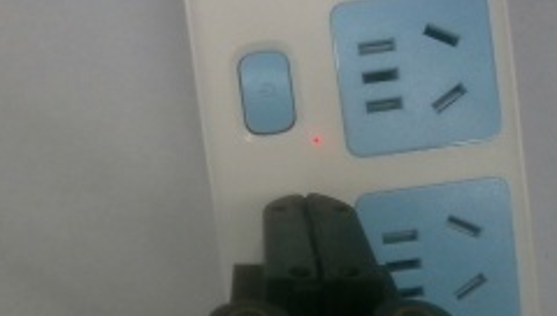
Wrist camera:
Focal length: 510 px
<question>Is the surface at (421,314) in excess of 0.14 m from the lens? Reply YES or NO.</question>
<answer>NO</answer>
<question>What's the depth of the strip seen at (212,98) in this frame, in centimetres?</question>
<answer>Estimated at 11.5 cm.</answer>
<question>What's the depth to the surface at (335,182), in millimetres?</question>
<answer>Depth: 114 mm.</answer>
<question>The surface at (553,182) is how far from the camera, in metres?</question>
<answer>About 0.144 m from the camera.</answer>
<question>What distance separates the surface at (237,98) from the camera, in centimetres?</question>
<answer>It's 11.4 cm away.</answer>
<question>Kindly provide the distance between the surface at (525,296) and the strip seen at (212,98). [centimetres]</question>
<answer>Around 8.3 cm, point to point.</answer>
